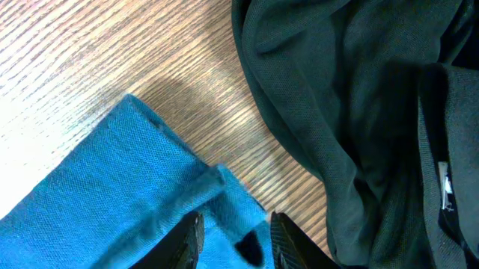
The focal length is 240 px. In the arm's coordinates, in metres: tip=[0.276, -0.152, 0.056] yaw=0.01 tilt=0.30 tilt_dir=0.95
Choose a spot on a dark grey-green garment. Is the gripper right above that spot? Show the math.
Dark grey-green garment: at (352, 112)
Spot straight below the gripper: (225, 187)
Error right in the image ≈ 0.085 m
Error up in the image ≈ 0.037 m
Image right, in the arm's axes = (cos(yaw), sin(yaw)) = (cos(0.01), sin(0.01)) = (1.000, 0.010)
Image up, in the arm's axes = (-sin(yaw), cos(yaw)) = (-0.010, 1.000)
Move = error right * image right + error up * image up = 0.085 * (1.000, 0.010) + 0.037 * (-0.010, 1.000) = (0.085, 0.038) m
New position = tip + move = (0.276, -0.152) + (0.085, 0.038) = (0.361, -0.114) m
Length of the move = sqrt(0.085^2 + 0.038^2) = 0.093 m
Lined up (within 0.02 m)? 0.093 >= 0.02, so no
